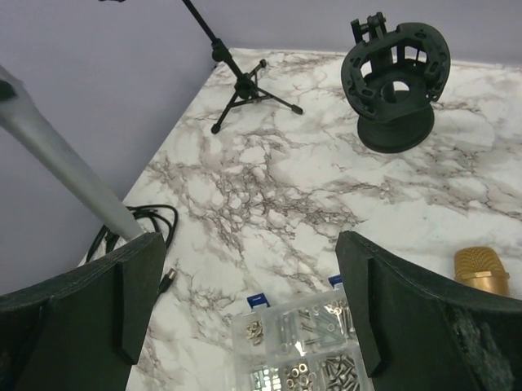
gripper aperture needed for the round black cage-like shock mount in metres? 0.104 m.
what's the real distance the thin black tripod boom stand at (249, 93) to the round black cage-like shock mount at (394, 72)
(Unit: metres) 0.311 m.
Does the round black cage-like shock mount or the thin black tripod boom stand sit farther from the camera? The thin black tripod boom stand.
